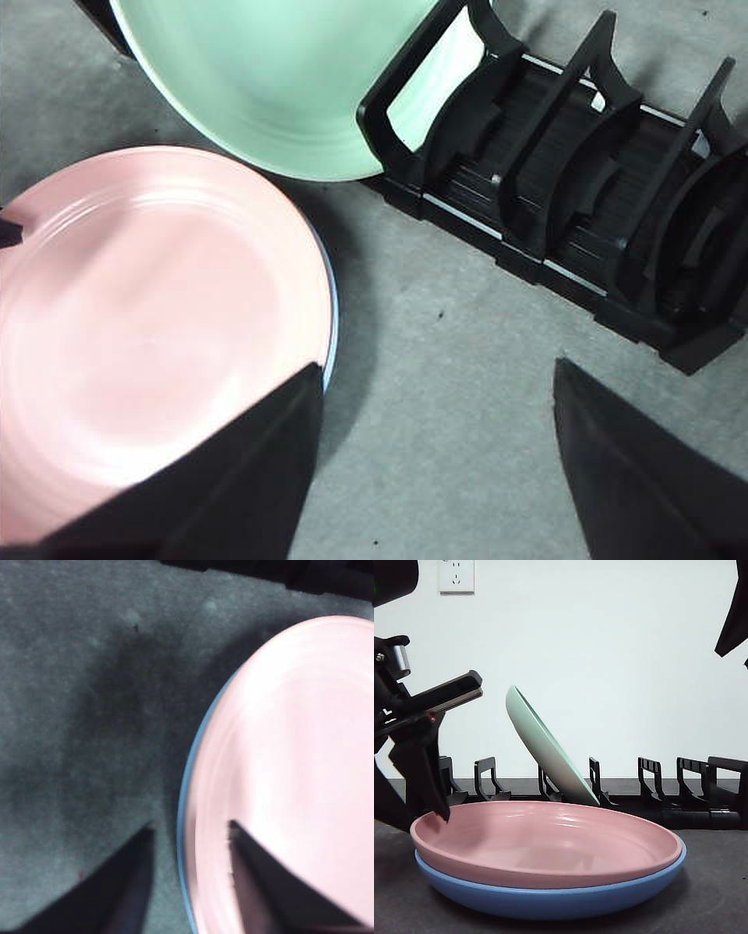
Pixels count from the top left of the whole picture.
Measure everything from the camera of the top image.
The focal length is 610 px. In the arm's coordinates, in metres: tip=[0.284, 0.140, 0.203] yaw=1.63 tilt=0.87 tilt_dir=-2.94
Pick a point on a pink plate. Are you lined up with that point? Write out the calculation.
Pink plate: pixel (143, 320)
Going straight down, the gripper lands at: (497, 477)
Gap right in the picture ≈ -0.181 m
Gap up in the picture ≈ 0.078 m
Picture right, in the arm's axes = (cos(yaw), sin(yaw)) = (cos(1.63), sin(1.63)) = (-0.059, 0.998)
Picture up, in the arm's axes = (-sin(yaw), cos(yaw)) = (-0.998, -0.059)
Move = gap right × picture right + gap up × picture up = -0.181 × (-0.059, 0.998) + 0.078 × (-0.998, -0.059) = (-0.067, -0.185) m
New position = tip + move = (0.284, 0.140) + (-0.067, -0.185) = (0.217, -0.045) m
Length of the move = √((-0.067)² + (-0.185)²) = 0.197 m
Lined up (within 0.02 m)? 0.197 ≥ 0.02, so no
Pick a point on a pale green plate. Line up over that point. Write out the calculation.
Pale green plate: pixel (278, 35)
Going straight down, the gripper lands at: (497, 477)
Gap right in the picture ≈ -0.093 m
Gap up in the picture ≈ 0.193 m
Picture right, in the arm's axes = (cos(yaw), sin(yaw)) = (cos(1.63), sin(1.63)) = (-0.059, 0.998)
Picture up, in the arm's axes = (-sin(yaw), cos(yaw)) = (-0.998, -0.059)
Move = gap right × picture right + gap up × picture up = -0.093 × (-0.059, 0.998) + 0.193 × (-0.998, -0.059) = (-0.187, -0.104) m
New position = tip + move = (0.284, 0.140) + (-0.187, -0.104) = (0.097, 0.036) m
Length of the move = √((-0.187)² + (-0.104)²) = 0.214 m
Lined up already (within 0.02 m)? 0.214 ≥ 0.02, so no
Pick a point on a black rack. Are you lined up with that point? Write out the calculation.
Black rack: pixel (600, 223)
Going straight down, the gripper lands at: (497, 477)
Gap right in the picture ≈ 0.059 m
Gap up in the picture ≈ 0.120 m
Picture right, in the arm's axes = (cos(yaw), sin(yaw)) = (cos(1.63), sin(1.63)) = (-0.059, 0.998)
Picture up, in the arm's axes = (-sin(yaw), cos(yaw)) = (-0.998, -0.059)
Move = gap right × picture right + gap up × picture up = 0.059 × (-0.059, 0.998) + 0.120 × (-0.998, -0.059) = (-0.123, 0.052) m
New position = tip + move = (0.284, 0.140) + (-0.123, 0.052) = (0.161, 0.192) m
Length of the move = √((-0.123)² + 0.052²) = 0.134 m
Lined up (within 0.02 m)? 0.134 ≥ 0.02, so no
